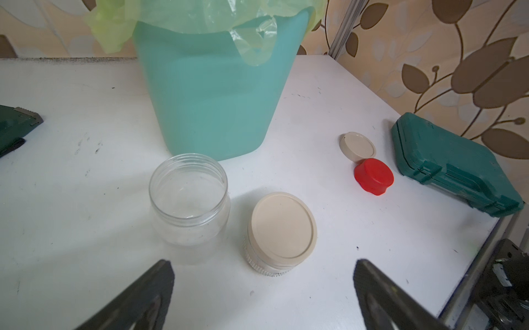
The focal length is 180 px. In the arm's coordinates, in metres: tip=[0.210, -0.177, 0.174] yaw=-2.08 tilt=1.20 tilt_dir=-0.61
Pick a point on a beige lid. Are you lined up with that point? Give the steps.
Beige lid: at (281, 228)
Going straight down, the gripper lands at: (228, 306)
Gap right in the picture ≈ 0.045 m
Gap up in the picture ≈ 0.062 m
Picture right, in the arm's axes = (cos(yaw), sin(yaw)) = (cos(-2.08), sin(-2.08)) = (-0.487, -0.873)
Picture up, in the arm's axes = (-sin(yaw), cos(yaw)) = (0.873, -0.487)
Move = gap right × picture right + gap up × picture up = 0.045 × (-0.487, -0.873) + 0.062 × (0.873, -0.487) = (0.032, -0.069) m
New position = tip + move = (0.210, -0.177) + (0.032, -0.069) = (0.242, -0.246) m
Length of the move = √(0.032² + (-0.069)²) = 0.076 m
Lined up (within 0.02 m)? 0.076 ≥ 0.02, so no
